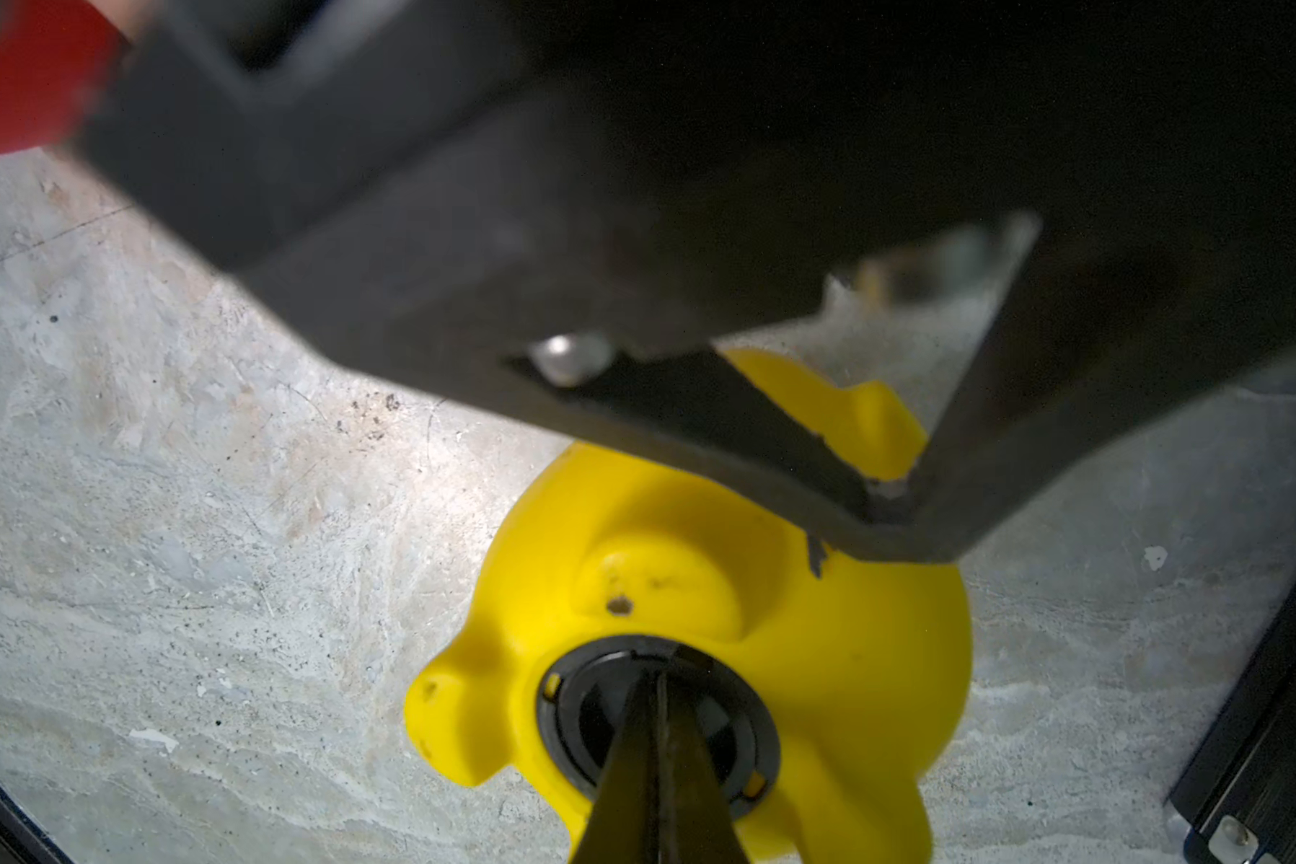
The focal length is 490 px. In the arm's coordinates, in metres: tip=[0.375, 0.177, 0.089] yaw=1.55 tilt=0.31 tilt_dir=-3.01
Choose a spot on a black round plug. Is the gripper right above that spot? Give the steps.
Black round plug: at (731, 718)
Where the gripper would land: (663, 528)
Gap right in the image ≈ 0.014 m
Gap up in the image ≈ 0.004 m
Image right, in the arm's axes = (cos(yaw), sin(yaw)) = (cos(1.55), sin(1.55)) = (0.021, 1.000)
Image up, in the arm's axes = (-sin(yaw), cos(yaw)) = (-1.000, 0.021)
Move = gap right · image right + gap up · image up = 0.014 · (0.021, 1.000) + 0.004 · (-1.000, 0.021) = (-0.004, 0.014) m
Goal = tip + move = (0.375, 0.177) + (-0.004, 0.014) = (0.371, 0.191) m
Distance to move = √((-0.004)² + 0.014²) = 0.015 m
Lined up (within 0.02 m)? 0.015 < 0.02, so yes
